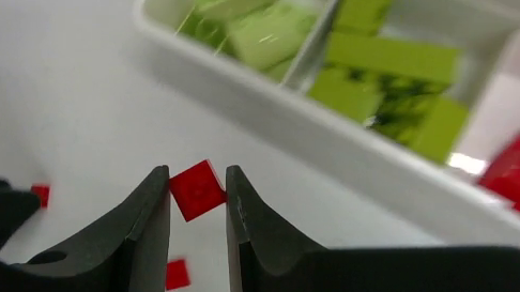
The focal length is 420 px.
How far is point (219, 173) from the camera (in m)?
0.262
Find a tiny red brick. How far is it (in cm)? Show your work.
Location: (196, 189)
Edges: (186, 170), (207, 211)
Size in the image = sqrt((207 - 186)^2 + (211 - 170)^2) = 46 px
Actual size: about 1.6 cm
Depth = focal length * actual size / size in the image = 420 * 1.6 / 46 = 14.6 cm
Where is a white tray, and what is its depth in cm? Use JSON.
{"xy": [445, 5], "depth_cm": 21.4}
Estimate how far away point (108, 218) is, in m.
0.097
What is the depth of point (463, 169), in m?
0.225
